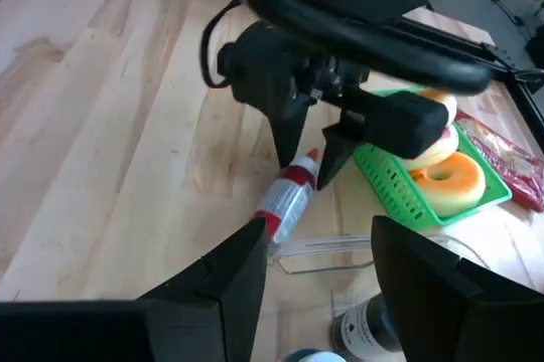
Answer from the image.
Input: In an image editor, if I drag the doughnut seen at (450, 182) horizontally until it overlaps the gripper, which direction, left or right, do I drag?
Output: Left.
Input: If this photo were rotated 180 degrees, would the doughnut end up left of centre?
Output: Yes.
